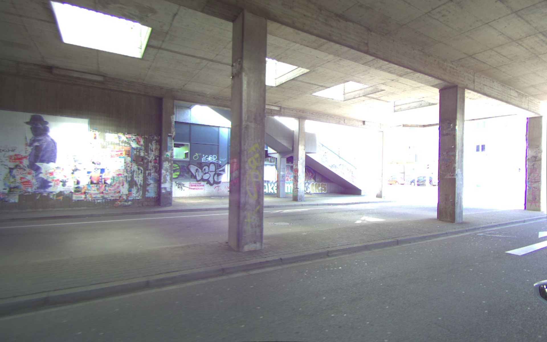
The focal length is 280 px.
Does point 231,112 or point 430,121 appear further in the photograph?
point 430,121

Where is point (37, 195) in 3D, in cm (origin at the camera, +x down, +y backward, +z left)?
(75, -991, 841)

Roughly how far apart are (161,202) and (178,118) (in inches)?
219

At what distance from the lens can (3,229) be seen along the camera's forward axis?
6907 millimetres

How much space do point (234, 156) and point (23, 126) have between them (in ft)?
30.9

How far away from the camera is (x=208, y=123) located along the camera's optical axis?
16.5 metres

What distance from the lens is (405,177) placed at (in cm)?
5282

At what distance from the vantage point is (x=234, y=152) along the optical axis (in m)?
4.88

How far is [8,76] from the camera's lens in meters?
9.47

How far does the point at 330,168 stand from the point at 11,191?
1602cm

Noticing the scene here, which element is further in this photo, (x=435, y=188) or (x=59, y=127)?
(x=59, y=127)

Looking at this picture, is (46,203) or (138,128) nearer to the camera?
(46,203)

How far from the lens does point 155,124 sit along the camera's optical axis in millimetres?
11896

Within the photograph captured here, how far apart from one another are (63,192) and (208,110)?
8.47 meters

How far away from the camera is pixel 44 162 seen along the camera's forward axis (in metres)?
9.99

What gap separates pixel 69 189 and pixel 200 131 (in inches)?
292

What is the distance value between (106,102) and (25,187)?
3985mm

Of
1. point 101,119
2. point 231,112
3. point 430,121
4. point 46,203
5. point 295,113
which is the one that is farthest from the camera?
point 430,121

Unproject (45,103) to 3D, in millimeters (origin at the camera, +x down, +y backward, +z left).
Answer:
(-2379, -9994, 8185)

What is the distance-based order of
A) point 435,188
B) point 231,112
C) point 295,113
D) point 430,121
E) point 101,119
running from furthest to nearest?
point 430,121 > point 295,113 > point 101,119 > point 435,188 > point 231,112

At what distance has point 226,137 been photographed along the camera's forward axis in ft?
16.9

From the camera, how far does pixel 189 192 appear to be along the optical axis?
16.1 m

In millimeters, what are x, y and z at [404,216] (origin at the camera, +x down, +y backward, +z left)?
(1466, -9910, -4536)
